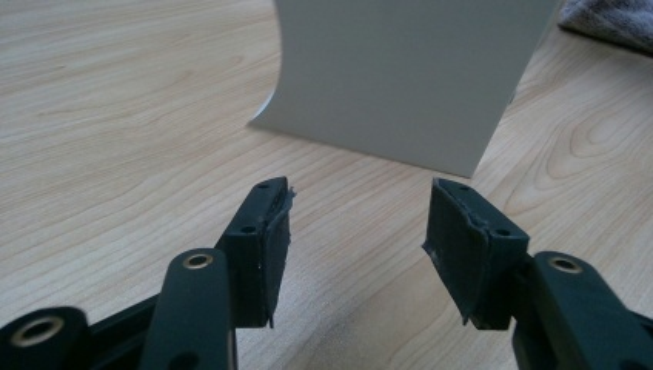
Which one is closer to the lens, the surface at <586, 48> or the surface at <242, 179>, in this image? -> the surface at <242, 179>
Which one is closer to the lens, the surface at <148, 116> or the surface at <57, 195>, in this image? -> the surface at <57, 195>
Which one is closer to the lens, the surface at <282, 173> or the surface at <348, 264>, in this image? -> the surface at <348, 264>
